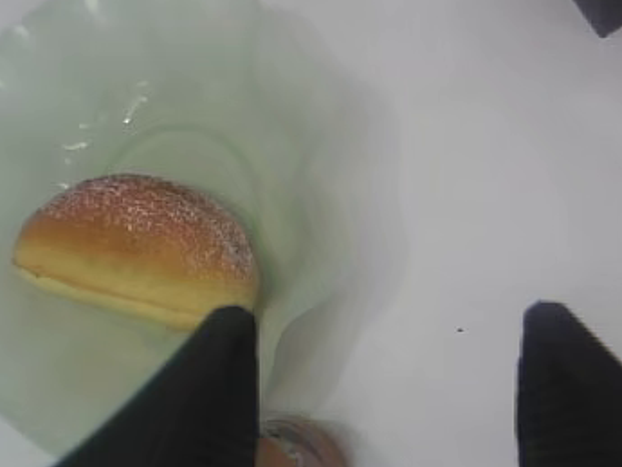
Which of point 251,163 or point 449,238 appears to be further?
point 251,163

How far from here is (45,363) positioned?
425mm

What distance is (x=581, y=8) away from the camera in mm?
395

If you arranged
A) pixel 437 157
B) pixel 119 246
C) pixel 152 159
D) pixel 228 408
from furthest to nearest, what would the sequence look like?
1. pixel 152 159
2. pixel 437 157
3. pixel 119 246
4. pixel 228 408

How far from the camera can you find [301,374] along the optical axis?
422mm

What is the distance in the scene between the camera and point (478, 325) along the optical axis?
1.309 ft

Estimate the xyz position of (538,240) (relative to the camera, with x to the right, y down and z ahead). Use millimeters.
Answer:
(102, 3, 396)

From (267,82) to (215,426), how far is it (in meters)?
0.33

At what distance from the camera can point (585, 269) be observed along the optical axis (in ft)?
1.27

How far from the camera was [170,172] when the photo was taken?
45.4cm

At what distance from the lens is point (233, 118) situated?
44.3cm

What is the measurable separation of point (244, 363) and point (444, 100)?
326 mm

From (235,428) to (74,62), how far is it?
0.37 meters

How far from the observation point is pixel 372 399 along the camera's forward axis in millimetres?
410

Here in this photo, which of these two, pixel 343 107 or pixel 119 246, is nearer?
pixel 119 246

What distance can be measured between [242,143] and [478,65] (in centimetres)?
12.3

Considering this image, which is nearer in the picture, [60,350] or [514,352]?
[514,352]

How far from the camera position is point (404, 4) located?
0.43m

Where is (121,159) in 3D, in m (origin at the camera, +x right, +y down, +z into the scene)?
(-0.097, -0.038, 0.461)

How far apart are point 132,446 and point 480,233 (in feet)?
1.09

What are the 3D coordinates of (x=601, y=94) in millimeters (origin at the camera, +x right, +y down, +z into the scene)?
(133, -63, 395)

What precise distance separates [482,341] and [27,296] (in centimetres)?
21.5

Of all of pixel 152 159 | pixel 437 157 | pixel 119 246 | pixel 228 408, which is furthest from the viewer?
pixel 152 159
